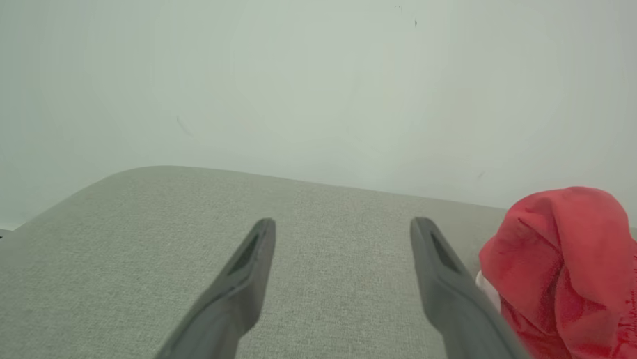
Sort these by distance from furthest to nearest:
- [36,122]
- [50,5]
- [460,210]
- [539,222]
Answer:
[36,122]
[50,5]
[460,210]
[539,222]

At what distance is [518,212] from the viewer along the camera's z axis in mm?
232

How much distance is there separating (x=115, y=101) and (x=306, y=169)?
384 mm

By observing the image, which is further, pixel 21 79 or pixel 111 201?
pixel 21 79

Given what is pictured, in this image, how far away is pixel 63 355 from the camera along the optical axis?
0.214m

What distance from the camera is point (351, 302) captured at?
26.7 centimetres

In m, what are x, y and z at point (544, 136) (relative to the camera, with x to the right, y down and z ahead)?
(0.426, -0.081, 0.615)

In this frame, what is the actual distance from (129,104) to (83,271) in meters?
0.472

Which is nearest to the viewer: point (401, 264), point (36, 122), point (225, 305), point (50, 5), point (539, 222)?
point (225, 305)

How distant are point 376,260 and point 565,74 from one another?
1.735ft

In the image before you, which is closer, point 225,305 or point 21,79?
point 225,305

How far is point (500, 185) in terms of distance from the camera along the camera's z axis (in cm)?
65.2

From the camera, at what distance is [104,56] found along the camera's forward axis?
0.650 metres

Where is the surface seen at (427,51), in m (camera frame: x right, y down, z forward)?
(0.189, -0.218, 0.592)

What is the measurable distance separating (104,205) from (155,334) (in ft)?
0.746

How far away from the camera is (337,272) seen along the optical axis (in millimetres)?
301

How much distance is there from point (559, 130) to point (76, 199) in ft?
2.547

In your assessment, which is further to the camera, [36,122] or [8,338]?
[36,122]

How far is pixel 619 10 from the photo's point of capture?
542 millimetres

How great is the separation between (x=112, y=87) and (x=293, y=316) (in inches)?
24.38

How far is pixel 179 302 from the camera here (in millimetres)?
258

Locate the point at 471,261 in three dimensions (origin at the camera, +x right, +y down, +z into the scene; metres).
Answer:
(0.160, 0.085, 0.333)

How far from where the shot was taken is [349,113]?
638 millimetres
